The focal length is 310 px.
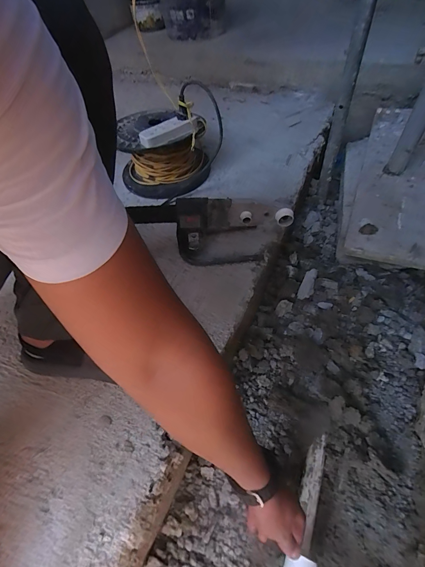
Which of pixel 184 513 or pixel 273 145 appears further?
pixel 273 145

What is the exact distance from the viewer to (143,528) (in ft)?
1.303

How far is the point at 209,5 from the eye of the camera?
1221mm

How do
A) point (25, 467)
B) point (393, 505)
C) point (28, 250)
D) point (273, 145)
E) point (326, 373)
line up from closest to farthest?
point (28, 250) < point (25, 467) < point (393, 505) < point (326, 373) < point (273, 145)

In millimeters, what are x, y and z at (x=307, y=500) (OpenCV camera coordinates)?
(159, 362, 514)

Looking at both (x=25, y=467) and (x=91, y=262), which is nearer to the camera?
(x=91, y=262)

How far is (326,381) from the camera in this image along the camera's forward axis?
586 mm

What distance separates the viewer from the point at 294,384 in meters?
0.619

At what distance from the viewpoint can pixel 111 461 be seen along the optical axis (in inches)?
17.07

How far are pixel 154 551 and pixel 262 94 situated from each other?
1349 millimetres

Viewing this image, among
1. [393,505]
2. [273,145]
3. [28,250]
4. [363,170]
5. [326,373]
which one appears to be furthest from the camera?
[273,145]

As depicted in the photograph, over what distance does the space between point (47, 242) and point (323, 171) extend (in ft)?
2.914

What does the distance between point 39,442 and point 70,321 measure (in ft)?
1.121

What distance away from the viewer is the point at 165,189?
31.42 inches

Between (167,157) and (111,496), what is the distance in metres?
0.700

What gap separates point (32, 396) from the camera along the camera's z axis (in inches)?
19.76

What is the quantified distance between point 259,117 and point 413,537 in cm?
114.0

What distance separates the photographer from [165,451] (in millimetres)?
439

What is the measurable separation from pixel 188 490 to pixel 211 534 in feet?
0.236

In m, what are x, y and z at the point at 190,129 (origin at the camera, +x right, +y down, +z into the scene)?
(-0.051, -0.346, 0.693)

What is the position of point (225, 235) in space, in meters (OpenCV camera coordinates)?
(0.029, -0.108, 0.697)

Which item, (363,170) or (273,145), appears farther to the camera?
(273,145)

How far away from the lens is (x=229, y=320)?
0.563m
